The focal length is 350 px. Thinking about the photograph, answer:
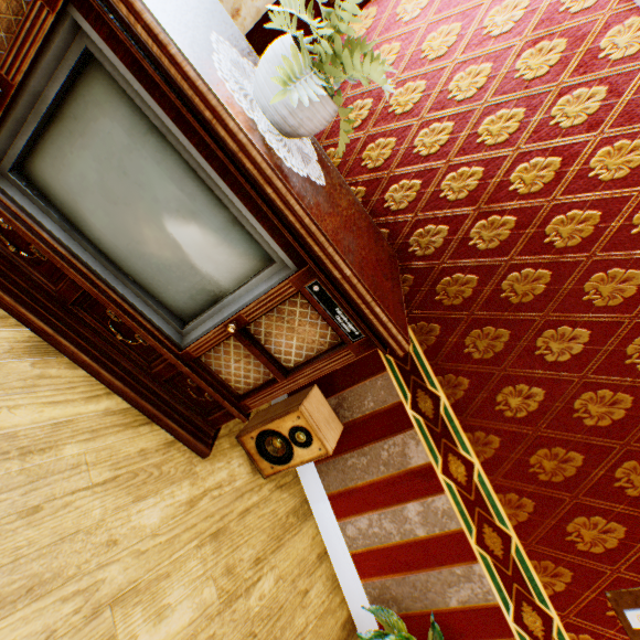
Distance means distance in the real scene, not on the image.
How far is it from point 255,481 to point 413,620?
132 cm

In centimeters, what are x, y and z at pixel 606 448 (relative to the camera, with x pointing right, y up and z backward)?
(144, -65, -181)

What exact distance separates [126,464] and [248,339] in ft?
2.86

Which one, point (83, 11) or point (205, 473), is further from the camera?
point (205, 473)

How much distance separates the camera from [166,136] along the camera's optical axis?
1245 mm

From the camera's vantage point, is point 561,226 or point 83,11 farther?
point 561,226

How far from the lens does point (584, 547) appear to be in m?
1.85

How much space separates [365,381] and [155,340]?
1378 millimetres

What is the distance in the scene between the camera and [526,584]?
1.97 meters

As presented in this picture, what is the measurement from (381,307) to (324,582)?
2067 millimetres

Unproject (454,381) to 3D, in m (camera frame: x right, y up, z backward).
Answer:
(0.81, -0.37, -2.16)

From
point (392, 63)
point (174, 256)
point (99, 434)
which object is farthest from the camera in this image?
point (392, 63)

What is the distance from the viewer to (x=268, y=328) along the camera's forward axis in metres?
1.65

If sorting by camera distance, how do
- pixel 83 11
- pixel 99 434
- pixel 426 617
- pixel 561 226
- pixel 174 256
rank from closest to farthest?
pixel 83 11 < pixel 174 256 < pixel 99 434 < pixel 561 226 < pixel 426 617

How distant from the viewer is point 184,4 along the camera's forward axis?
1.23 m

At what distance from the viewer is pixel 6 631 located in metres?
1.17

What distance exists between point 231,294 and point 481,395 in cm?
154

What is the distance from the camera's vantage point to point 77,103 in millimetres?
1250

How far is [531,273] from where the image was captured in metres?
1.98

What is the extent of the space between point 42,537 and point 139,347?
85 centimetres

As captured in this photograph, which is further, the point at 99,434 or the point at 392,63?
the point at 392,63

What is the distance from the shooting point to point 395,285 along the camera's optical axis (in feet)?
5.96

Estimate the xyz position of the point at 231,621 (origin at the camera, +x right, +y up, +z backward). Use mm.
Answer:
(-448, -1515, -1773)
